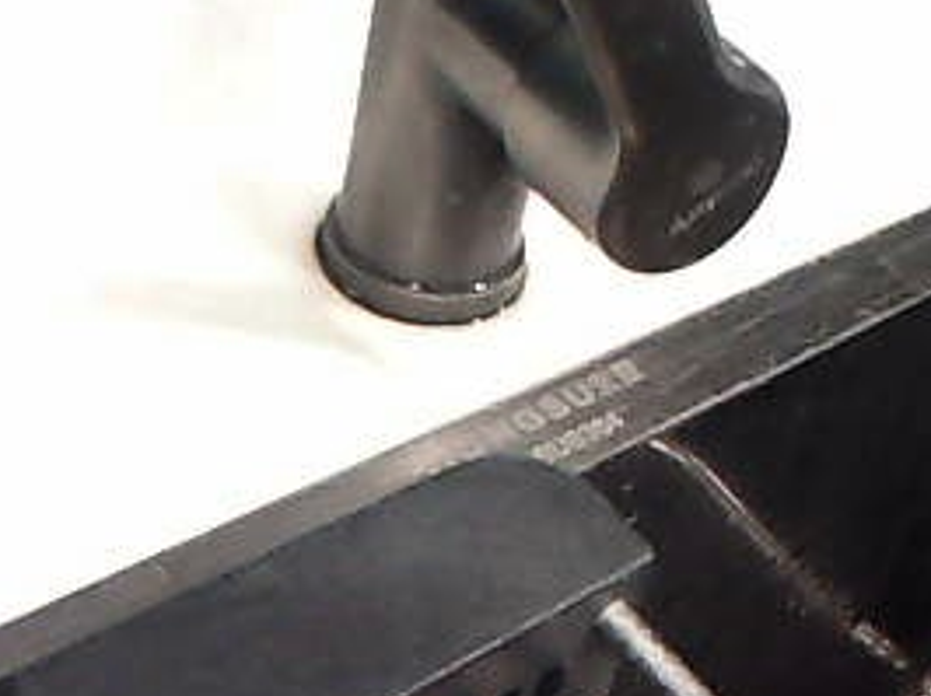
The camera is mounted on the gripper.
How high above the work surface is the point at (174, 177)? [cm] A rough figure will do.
0 centimetres

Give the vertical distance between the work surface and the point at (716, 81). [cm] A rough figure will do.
9 centimetres

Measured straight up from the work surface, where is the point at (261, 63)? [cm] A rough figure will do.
2 centimetres

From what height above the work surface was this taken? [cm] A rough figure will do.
23 centimetres

